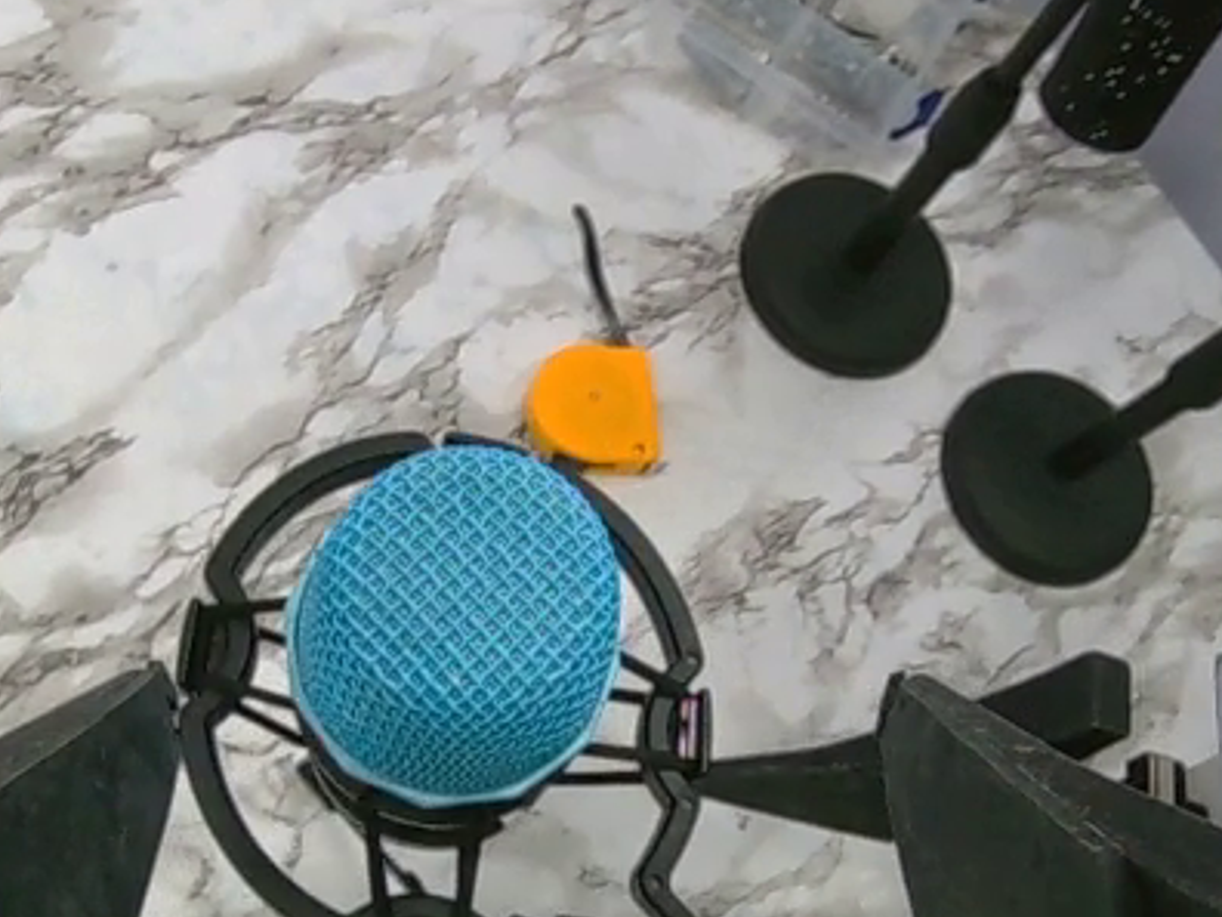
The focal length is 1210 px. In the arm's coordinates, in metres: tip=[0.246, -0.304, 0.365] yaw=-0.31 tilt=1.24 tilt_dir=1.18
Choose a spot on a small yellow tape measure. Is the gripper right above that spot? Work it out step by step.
Small yellow tape measure: pixel (587, 412)
Where the gripper would land: (516, 717)
Offset right in the image: about 0.085 m
Offset up in the image: about 0.207 m
Image right, in the arm's axes = (cos(yaw), sin(yaw)) = (cos(-0.31), sin(-0.31)) = (0.952, -0.305)
Image up, in the arm's axes = (-sin(yaw), cos(yaw)) = (0.305, 0.952)
Move = offset right * image right + offset up * image up = 0.085 * (0.952, -0.305) + 0.207 * (0.305, 0.952) = (0.144, 0.171) m
New position = tip + move = (0.246, -0.304) + (0.144, 0.171) = (0.390, -0.133) m
Distance to move = sqrt(0.144^2 + 0.171^2) = 0.224 m
Lined up (within 0.02 m)? 0.224 >= 0.02, so no
